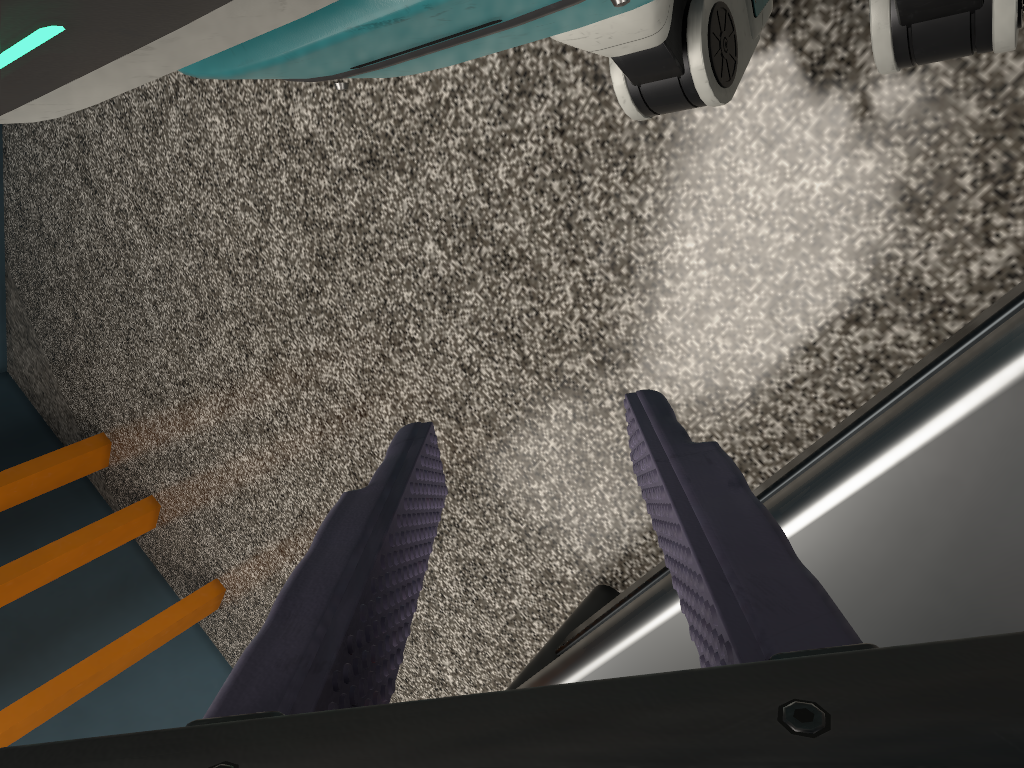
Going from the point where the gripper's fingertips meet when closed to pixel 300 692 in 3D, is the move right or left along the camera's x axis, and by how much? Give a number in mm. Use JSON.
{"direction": "left", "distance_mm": 37}

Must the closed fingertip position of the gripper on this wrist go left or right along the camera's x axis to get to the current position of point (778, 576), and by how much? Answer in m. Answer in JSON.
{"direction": "right", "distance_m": 0.034}

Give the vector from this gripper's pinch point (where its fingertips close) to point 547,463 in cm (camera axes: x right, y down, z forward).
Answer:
(7.9, 17.5, 145.7)

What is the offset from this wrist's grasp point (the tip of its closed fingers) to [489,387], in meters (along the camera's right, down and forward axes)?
(-0.062, -0.009, 1.482)

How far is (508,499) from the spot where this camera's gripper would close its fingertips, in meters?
1.60

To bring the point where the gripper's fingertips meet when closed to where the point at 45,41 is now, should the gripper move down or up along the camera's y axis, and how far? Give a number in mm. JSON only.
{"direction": "up", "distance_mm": 88}

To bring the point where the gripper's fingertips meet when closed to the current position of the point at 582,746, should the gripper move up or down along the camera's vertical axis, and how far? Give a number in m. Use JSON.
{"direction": "down", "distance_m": 0.017}

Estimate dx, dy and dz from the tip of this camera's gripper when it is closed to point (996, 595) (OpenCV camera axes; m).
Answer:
(0.245, 0.092, 0.150)

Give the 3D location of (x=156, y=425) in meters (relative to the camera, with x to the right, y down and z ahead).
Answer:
(-1.483, 0.173, 2.866)

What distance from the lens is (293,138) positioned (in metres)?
1.79

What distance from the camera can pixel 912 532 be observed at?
371 mm

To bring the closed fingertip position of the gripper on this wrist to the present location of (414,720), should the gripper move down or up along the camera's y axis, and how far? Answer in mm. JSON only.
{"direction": "down", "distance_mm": 18}

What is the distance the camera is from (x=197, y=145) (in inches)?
80.37

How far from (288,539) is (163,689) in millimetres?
1244

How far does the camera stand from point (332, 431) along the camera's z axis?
214.2 centimetres

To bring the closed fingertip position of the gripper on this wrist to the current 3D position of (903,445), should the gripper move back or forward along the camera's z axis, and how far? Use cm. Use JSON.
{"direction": "forward", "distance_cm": 15.3}

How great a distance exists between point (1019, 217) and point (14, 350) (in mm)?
4174

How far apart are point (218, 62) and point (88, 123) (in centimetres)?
257.9

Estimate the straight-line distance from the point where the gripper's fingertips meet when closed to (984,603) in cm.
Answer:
30.4

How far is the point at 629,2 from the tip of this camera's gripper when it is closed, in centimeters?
18.6
